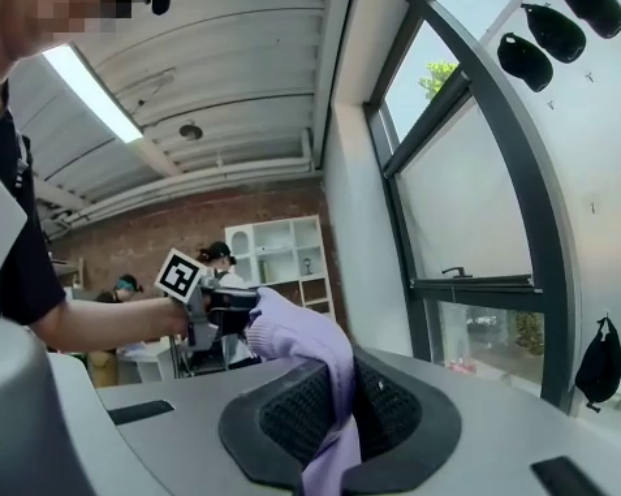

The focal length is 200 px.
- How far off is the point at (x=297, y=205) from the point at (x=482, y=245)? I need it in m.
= 2.09
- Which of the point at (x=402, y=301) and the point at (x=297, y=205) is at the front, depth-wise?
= point at (x=402, y=301)
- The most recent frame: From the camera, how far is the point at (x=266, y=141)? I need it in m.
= 2.19
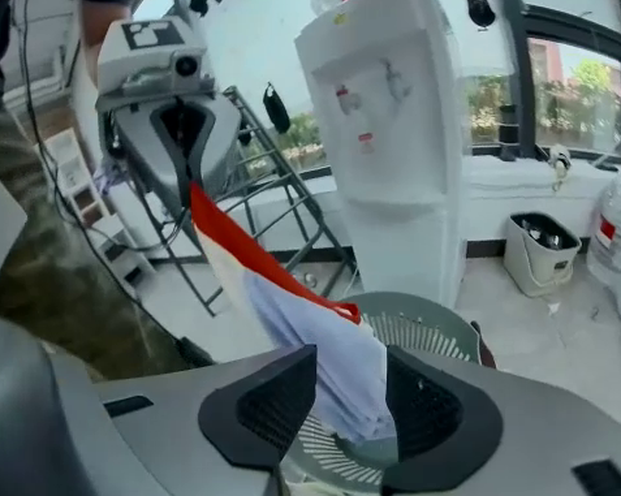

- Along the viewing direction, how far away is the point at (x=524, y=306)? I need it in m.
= 0.41
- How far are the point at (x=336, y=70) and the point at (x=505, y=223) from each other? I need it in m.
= 0.79
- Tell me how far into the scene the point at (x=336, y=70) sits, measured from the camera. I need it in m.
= 0.31
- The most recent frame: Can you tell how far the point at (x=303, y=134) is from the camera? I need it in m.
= 1.05
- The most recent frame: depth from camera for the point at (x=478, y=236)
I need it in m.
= 0.63
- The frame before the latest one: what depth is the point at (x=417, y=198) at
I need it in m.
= 1.03
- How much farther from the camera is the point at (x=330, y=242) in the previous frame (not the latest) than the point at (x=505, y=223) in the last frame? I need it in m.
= 1.86
